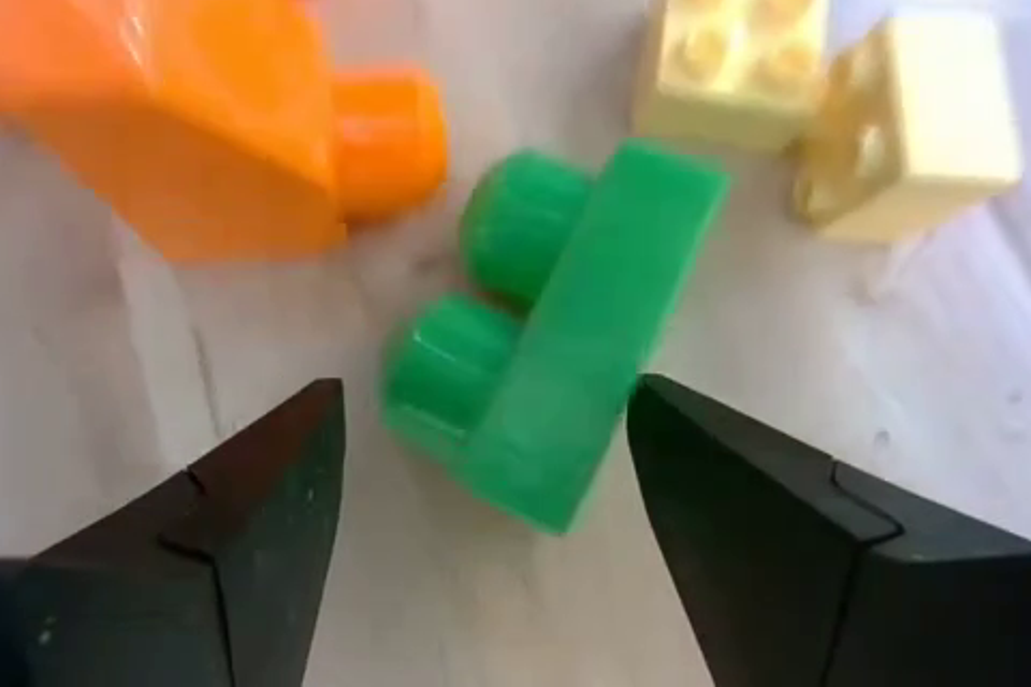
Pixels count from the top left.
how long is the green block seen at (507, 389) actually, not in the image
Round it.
About 0.06 m

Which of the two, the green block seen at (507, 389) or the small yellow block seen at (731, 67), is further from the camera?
The small yellow block

